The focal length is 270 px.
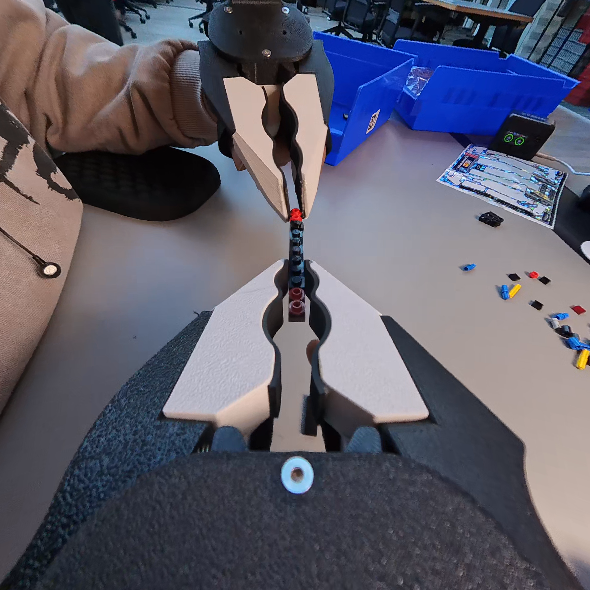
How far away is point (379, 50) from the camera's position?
0.478 m

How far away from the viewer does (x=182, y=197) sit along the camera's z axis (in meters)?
0.289

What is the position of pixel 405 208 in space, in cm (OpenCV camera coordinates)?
(14.4, -11.3, 34.5)

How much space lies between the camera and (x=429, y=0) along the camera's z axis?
2433 mm

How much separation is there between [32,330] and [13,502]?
0.100 metres

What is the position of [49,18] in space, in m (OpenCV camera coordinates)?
(-0.245, -0.277, 0.264)

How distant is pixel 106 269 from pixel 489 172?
55.1cm

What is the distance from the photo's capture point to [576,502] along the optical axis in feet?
0.538

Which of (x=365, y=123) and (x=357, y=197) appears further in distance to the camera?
(x=365, y=123)

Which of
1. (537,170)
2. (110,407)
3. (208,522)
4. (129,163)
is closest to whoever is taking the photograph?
(208,522)

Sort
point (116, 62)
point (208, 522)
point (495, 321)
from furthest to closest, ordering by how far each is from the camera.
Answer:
point (116, 62)
point (495, 321)
point (208, 522)

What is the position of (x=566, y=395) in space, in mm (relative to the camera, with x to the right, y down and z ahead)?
(208, 77, 205)

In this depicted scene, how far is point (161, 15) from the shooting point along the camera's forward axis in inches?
164.38

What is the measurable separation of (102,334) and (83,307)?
33mm

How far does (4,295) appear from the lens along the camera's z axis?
176 millimetres

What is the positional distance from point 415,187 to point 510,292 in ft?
0.645

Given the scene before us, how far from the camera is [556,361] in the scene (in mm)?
223

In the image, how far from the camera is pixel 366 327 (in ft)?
0.293

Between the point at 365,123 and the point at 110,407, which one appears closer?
the point at 110,407

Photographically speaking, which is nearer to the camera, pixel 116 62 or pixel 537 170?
pixel 116 62

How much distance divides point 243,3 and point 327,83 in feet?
0.266

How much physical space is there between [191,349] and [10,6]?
381 millimetres

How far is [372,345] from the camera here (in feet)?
0.272
